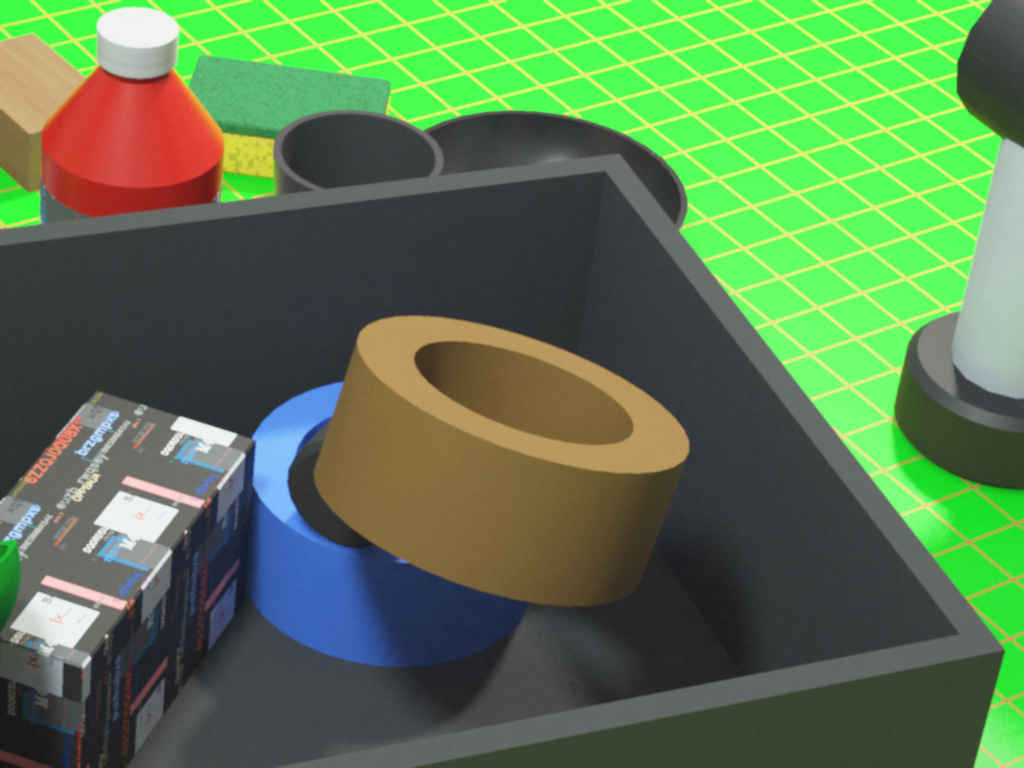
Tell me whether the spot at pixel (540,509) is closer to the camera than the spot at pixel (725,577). yep
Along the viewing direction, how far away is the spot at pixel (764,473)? The spot at pixel (764,473) sits about 105.9 centimeters away.
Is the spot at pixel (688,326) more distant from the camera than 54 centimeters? yep
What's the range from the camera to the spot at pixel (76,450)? I'd estimate 104.2 centimeters.
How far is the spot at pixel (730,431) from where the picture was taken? It's about 108.0 centimeters away.
